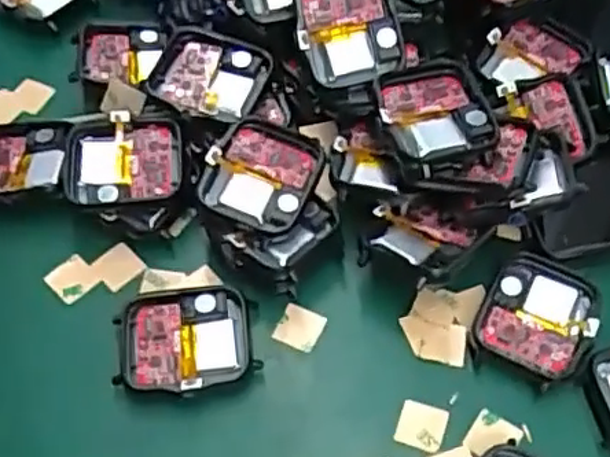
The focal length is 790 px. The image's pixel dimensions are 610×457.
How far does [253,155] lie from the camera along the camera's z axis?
28.6cm

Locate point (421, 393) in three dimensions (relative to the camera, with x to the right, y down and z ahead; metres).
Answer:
(0.040, 0.056, 0.267)

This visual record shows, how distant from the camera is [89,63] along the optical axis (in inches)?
13.20

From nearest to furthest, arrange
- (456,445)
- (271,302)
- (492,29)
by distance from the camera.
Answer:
(456,445)
(271,302)
(492,29)

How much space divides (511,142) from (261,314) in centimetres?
10.6

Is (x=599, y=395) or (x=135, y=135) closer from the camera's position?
(x=599, y=395)

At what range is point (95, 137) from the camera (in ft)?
0.99

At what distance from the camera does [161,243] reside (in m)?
0.30

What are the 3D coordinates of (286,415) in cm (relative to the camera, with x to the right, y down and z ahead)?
(-0.6, 6.4, 26.8)

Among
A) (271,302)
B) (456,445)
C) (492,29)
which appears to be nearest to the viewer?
(456,445)

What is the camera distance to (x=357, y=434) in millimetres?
261

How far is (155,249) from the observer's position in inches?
11.67

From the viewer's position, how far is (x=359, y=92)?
29.7 cm

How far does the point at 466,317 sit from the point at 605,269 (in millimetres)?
57

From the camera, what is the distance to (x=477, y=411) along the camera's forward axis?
10.35 inches

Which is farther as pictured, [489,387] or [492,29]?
[492,29]

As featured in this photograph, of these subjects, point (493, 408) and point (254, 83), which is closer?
point (493, 408)

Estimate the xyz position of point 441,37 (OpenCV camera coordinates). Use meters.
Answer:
(0.055, -0.076, 0.319)

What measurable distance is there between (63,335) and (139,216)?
0.05m

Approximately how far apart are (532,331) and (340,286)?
7.0 cm

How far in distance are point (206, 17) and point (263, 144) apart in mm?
63

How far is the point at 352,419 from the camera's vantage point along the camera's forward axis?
26.4cm

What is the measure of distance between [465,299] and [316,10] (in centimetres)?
12.0
